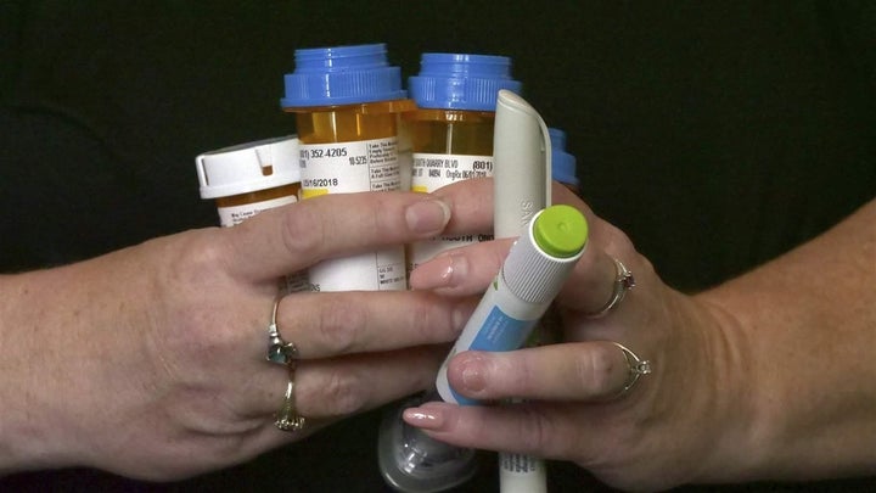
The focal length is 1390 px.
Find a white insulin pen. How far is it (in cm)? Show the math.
Position in the image: (521, 289)
Edges: (443, 398), (577, 211)
Apparent size = sqrt((577 - 443)**2 + (398 - 211)**2) = 230 px
True size ~ 6.7 cm
Distance = focal length * true size / apparent size = 1390 * 6.7 / 230 = 40.5 cm
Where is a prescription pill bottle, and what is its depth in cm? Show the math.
Position in the image: (348, 146)
Edges: (338, 46), (363, 287)
Apparent size = sqrt((363 - 338)**2 + (287 - 46)**2) = 242 px
True size ~ 7.7 cm
Distance = focal length * true size / apparent size = 1390 * 7.7 / 242 = 44.2 cm
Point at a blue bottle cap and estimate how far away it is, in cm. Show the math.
Position in the image: (342, 77)
Edges: (284, 80), (400, 72)
Apparent size = sqrt((400 - 284)**2 + (80 - 72)**2) = 116 px
True size ~ 3.7 cm
Distance = focal length * true size / apparent size = 1390 * 3.7 / 116 = 44.3 cm
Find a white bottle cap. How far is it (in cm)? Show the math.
Position in the image: (248, 167)
Edges: (198, 178), (297, 156)
Apparent size = sqrt((297 - 198)**2 + (178 - 156)**2) = 101 px
True size ~ 3.4 cm
Distance = focal length * true size / apparent size = 1390 * 3.4 / 101 = 46.8 cm
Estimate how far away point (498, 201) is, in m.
0.428
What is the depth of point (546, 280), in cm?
40.1
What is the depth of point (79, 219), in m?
0.580
